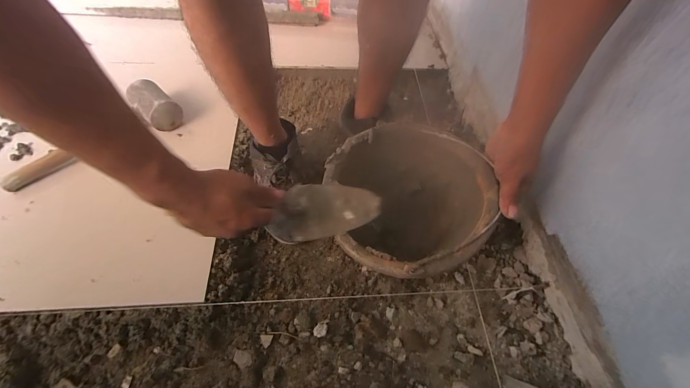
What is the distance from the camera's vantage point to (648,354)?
0.338m

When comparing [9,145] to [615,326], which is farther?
[9,145]

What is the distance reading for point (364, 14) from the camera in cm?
47.0

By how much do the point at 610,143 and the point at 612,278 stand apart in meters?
0.172

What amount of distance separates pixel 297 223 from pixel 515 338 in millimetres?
406

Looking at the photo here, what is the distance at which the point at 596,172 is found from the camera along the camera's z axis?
1.295 ft

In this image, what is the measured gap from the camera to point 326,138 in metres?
0.697

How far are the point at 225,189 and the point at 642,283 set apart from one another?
0.492 m

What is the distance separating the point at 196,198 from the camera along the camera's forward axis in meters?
0.313

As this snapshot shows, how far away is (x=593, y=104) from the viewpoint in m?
0.393

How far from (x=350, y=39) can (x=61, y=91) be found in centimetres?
90.1

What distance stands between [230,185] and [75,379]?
1.243 feet

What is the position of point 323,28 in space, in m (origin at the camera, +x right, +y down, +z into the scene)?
(-0.068, -0.535, 0.954)

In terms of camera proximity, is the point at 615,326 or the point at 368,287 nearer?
the point at 615,326

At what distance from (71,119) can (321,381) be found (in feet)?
1.425

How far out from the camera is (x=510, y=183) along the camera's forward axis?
15.79 inches

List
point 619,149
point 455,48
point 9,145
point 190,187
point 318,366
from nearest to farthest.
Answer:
1. point 190,187
2. point 619,149
3. point 318,366
4. point 9,145
5. point 455,48

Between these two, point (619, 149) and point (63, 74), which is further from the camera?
point (619, 149)

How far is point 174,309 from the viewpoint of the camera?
1.477ft

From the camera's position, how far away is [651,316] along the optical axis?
33.6 cm

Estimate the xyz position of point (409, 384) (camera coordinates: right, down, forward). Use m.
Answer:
(0.104, 0.305, 0.472)

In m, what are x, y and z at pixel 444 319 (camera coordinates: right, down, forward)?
(0.171, 0.215, 0.506)

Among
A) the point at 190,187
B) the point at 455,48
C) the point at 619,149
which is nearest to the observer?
the point at 190,187
